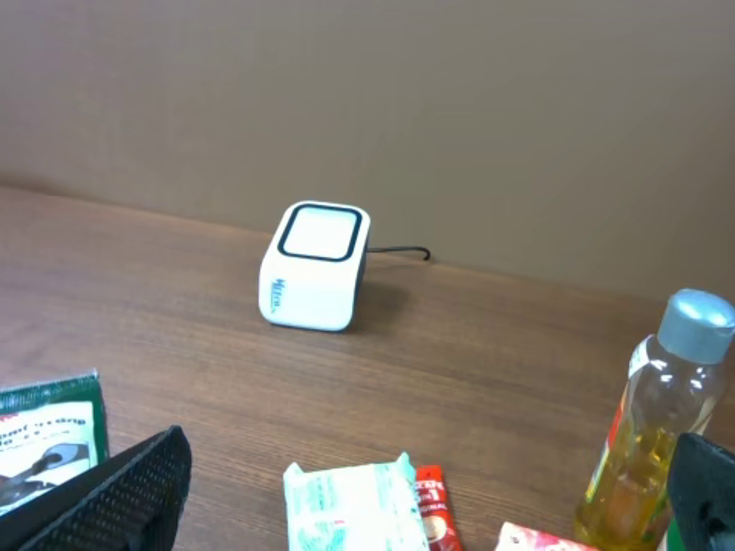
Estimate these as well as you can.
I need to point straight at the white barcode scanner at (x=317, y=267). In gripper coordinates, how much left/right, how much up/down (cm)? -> left 10.6cm, down 11.3cm
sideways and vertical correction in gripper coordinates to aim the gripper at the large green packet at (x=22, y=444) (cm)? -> left 24.9cm, down 14.8cm
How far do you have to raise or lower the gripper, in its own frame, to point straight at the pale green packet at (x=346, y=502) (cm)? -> down 15.1cm
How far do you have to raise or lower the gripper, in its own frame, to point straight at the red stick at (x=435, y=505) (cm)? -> down 17.9cm
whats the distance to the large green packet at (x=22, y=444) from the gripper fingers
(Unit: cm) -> 32.9cm
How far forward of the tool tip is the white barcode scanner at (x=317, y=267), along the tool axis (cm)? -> 34.6cm
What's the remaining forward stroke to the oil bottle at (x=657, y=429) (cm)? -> 11.6cm
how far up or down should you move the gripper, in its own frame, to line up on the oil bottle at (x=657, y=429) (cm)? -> down 9.7cm
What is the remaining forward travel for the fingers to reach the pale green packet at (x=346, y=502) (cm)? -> 11.9cm
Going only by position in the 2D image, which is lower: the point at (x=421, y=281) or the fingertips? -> the fingertips
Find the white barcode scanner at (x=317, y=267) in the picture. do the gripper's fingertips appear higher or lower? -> lower
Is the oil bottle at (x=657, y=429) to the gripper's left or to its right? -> right
